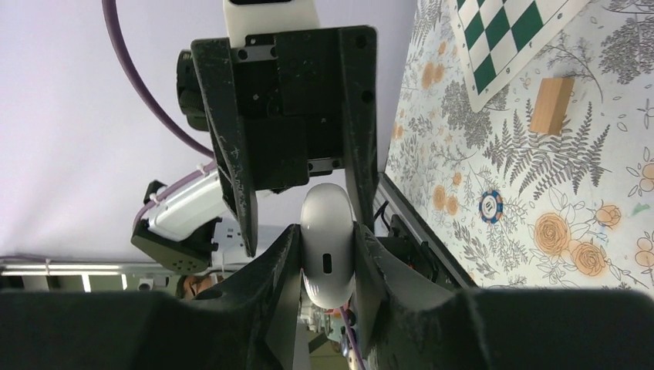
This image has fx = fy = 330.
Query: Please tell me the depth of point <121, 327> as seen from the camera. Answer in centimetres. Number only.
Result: 3.2
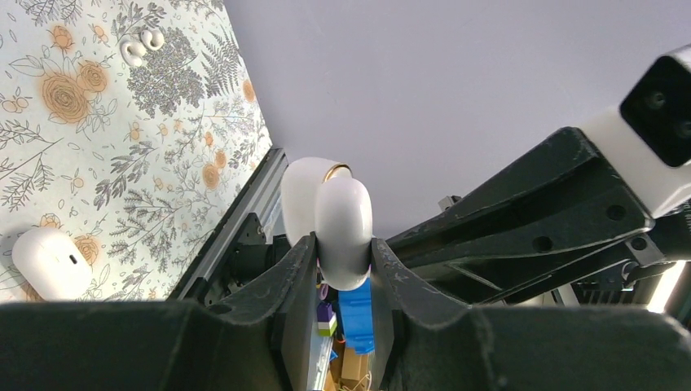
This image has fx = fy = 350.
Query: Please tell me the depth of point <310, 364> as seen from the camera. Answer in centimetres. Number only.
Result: 83.8
